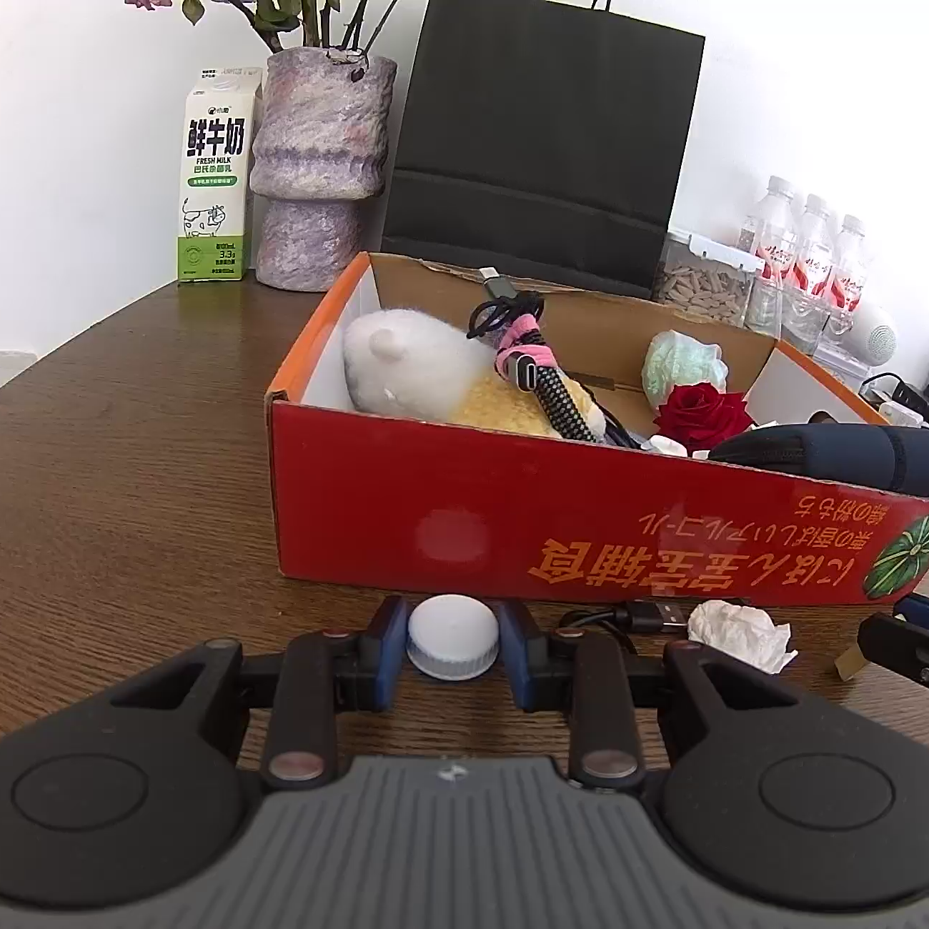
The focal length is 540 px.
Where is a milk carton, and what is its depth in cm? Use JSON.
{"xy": [222, 108], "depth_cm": 39.3}
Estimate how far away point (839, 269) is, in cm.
48.7
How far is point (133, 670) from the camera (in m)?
0.138
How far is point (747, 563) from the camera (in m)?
0.184
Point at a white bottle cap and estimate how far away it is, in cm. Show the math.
Location: (452, 630)
Endpoints: (451, 679), (455, 594)
Size in the image = √((455 − 451)² + (679 − 594)²) = 85 px
Real size ≈ 2.3 cm
Depth = focal length × real size / size in the image = 540 × 2.3 / 85 = 14.6 cm
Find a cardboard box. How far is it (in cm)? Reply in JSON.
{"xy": [405, 504], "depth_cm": 16.1}
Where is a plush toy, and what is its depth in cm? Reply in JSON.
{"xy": [409, 362], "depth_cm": 21.3}
